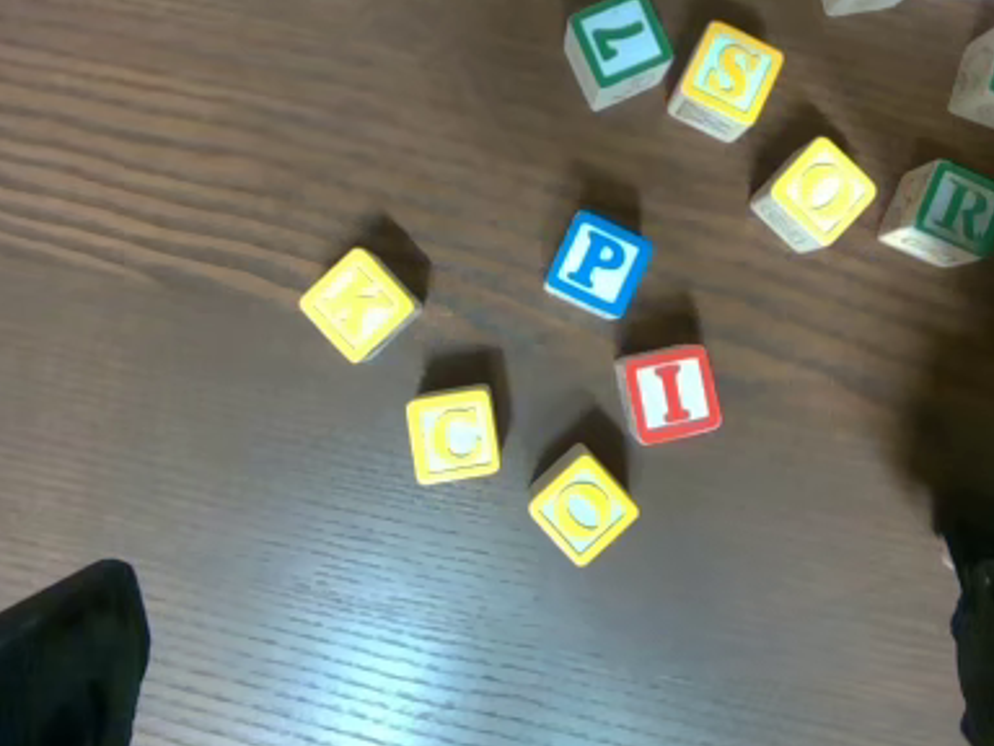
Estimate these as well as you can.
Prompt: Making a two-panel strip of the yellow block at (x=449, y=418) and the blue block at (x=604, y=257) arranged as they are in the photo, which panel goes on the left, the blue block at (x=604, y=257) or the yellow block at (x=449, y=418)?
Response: The yellow block

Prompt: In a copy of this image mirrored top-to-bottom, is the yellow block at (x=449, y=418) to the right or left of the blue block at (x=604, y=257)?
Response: Left

